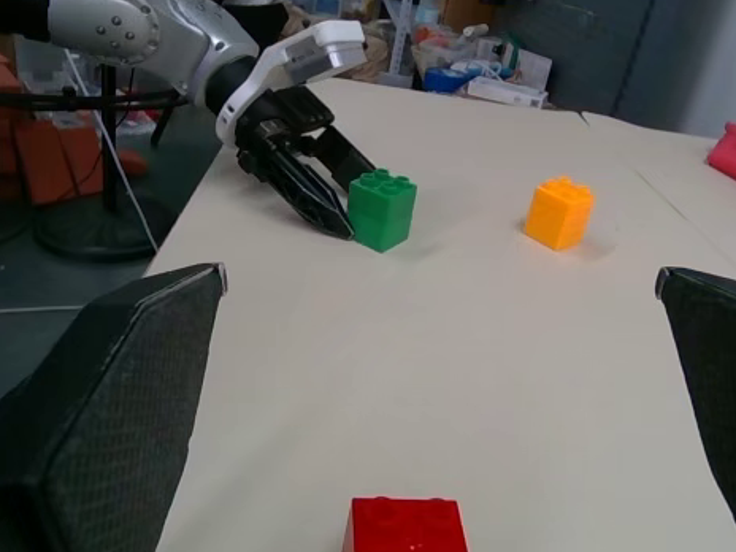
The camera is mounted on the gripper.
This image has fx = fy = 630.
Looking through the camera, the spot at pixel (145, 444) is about 0.073m away.
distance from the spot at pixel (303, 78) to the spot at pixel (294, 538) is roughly 0.275m
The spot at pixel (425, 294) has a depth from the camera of 0.339m.
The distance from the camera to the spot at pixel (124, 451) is 0.068m.
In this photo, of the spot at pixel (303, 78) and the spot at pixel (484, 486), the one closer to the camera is the spot at pixel (484, 486).
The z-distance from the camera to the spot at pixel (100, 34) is 0.366m.
